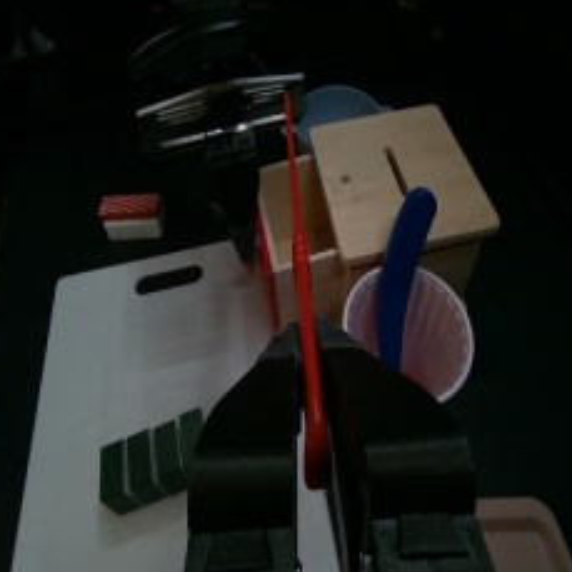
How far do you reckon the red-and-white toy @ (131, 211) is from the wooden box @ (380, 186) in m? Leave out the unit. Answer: 0.312
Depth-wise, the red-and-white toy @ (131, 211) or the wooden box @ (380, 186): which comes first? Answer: wooden box
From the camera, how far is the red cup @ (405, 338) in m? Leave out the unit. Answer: 0.360
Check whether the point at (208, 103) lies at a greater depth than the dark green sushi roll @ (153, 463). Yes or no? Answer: No
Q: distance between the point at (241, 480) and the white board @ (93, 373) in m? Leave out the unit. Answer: 0.404
